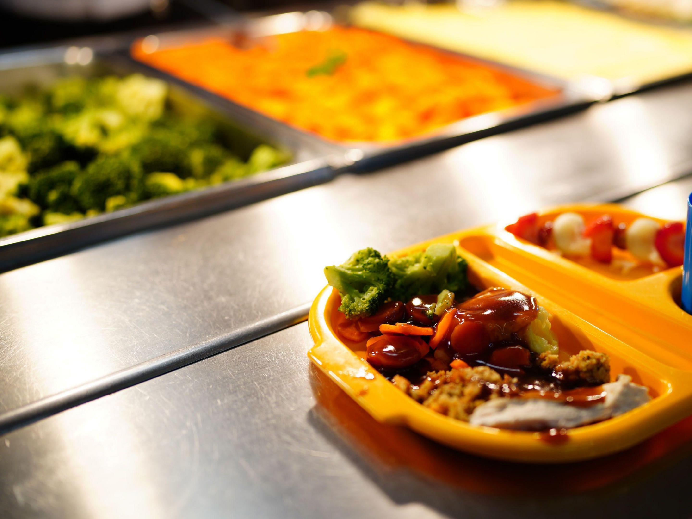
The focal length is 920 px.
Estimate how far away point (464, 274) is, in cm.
56.4
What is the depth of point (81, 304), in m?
0.587
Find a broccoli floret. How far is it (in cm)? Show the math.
Pixel: (429, 271)
Edge pixels: (396, 279), (467, 264)
Size in pixels = sqrt((467 - 396)^2 + (279 - 264)^2) = 73 px
Actual size: about 4.3 cm
Distance from the camera = focal length * actual size / size in pixels = 920 * 4.3 / 73 = 54.2 cm
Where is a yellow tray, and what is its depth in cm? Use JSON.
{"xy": [585, 322], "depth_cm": 52.0}
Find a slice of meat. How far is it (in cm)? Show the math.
Pixel: (559, 410)
Edge pixels: (469, 419), (650, 397)
Size in pixels = sqrt((650 - 469)^2 + (419 - 397)^2) = 182 px
Actual size: about 8.7 cm
Distance from the camera = focal length * actual size / size in pixels = 920 * 8.7 / 182 = 44.0 cm
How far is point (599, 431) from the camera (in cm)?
42.9
